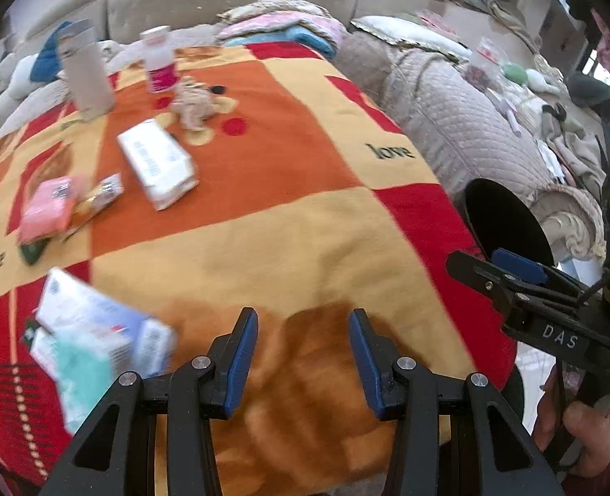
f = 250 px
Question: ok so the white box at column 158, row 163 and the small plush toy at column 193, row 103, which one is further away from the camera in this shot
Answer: the small plush toy

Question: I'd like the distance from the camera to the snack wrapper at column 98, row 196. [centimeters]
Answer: about 17 centimeters

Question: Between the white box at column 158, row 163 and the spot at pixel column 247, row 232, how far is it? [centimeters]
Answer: about 11 centimeters

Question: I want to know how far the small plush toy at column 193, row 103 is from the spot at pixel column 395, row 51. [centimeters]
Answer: about 122 centimeters

